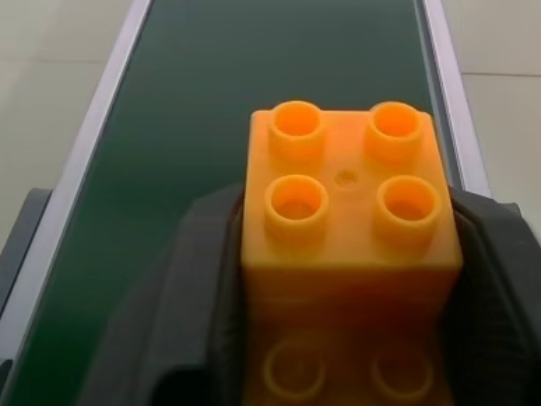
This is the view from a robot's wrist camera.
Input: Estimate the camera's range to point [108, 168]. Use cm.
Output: That's 10.6 centimetres.
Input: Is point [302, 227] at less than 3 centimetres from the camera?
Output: no
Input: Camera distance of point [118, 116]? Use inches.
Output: I'd say 4.8 inches.
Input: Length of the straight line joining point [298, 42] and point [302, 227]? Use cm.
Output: The distance is about 8.2 centimetres.
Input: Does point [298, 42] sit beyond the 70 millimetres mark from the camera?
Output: yes
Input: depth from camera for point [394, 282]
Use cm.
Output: About 7.4 centimetres from the camera.
